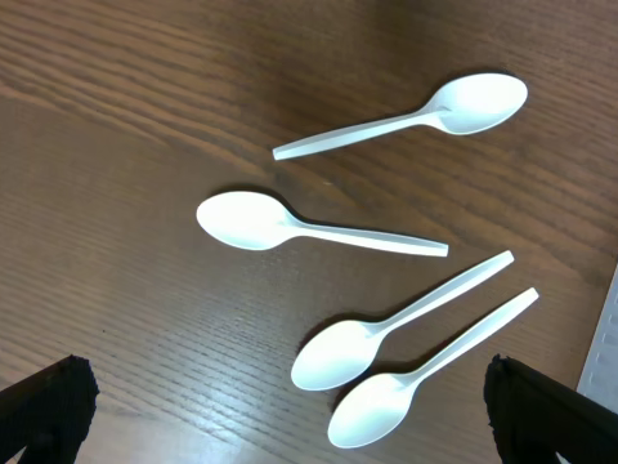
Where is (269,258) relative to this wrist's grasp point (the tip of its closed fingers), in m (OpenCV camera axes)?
(-0.021, -0.016, 0.191)

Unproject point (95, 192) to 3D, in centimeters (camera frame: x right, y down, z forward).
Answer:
(-14.9, -2.7, 28.2)

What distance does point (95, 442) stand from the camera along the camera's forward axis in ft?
0.920

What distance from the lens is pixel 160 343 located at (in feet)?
0.927

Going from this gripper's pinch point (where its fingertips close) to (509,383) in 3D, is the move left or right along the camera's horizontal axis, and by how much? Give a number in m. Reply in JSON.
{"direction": "right", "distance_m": 0.048}

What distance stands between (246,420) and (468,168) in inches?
9.03

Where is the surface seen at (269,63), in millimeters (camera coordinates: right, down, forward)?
(-28, -116, 287)

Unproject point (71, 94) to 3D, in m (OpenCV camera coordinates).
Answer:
(-0.167, -0.096, 0.282)

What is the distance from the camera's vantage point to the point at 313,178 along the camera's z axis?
11.30 inches

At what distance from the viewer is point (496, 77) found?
0.279 meters

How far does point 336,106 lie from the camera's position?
0.288 meters

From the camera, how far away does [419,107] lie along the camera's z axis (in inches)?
11.41

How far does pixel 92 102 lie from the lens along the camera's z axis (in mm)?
283

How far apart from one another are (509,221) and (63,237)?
30.7 centimetres

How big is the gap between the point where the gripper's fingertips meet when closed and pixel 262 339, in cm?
19.6

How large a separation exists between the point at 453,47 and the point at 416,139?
2.71 inches

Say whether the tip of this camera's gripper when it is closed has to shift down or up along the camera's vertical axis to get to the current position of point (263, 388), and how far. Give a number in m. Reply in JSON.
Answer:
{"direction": "down", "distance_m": 0.073}

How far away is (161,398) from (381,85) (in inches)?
10.37

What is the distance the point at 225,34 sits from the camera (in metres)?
0.286

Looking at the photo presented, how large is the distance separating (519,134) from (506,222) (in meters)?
0.060

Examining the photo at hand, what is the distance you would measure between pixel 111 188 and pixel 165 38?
11.2cm

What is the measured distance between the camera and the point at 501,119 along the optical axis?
283 mm
